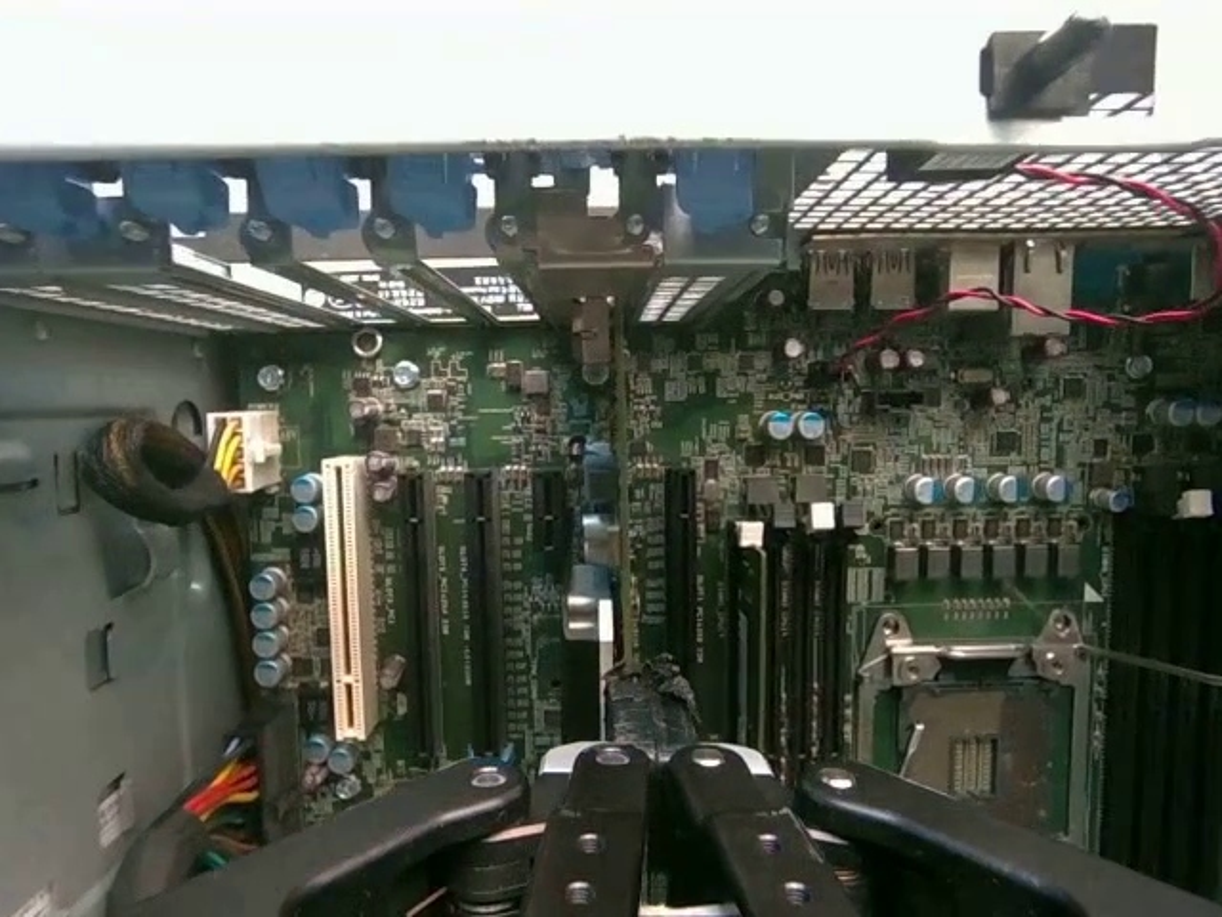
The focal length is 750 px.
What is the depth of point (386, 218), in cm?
12.0
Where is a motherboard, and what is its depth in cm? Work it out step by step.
Pixel: (837, 539)
Endpoints: (252, 528), (1109, 558)
Apparent size = √((1109 - 252)² + (558 - 528)²) = 858 px
Physical size ≈ 27.3 cm
Distance = focal length × physical size / apparent size = 750 × 27.3 / 858 = 23.9 cm
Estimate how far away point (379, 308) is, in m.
0.188
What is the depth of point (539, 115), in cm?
8.1
